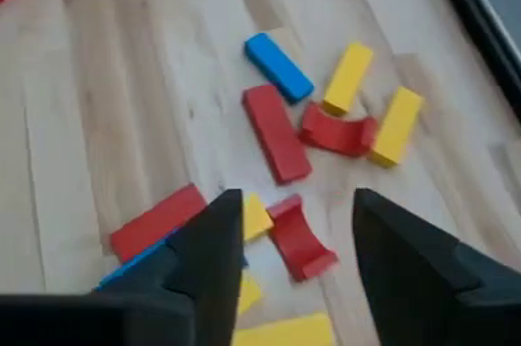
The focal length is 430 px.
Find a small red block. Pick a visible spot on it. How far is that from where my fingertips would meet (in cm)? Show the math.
Where the fingertips would meet: pixel (298, 207), depth ≈ 10.9 cm
Small red block: pixel (300, 238), depth ≈ 34.2 cm
Ahead = object depth - fingertip depth = 34.2 - 10.9 = 23.3 cm
Right of the fingertips ≈ 2.5 cm
Down from the fingertips ≈ 6.4 cm
Straight-line distance = √(ahead² + right² + down²) = √(23.3² + 2.5² + 6.4²) = 24.3 cm
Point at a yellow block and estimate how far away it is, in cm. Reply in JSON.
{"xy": [282, 341], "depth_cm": 30.4}
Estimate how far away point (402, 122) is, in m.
0.388
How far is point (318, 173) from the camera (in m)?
0.376
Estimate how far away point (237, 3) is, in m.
0.441
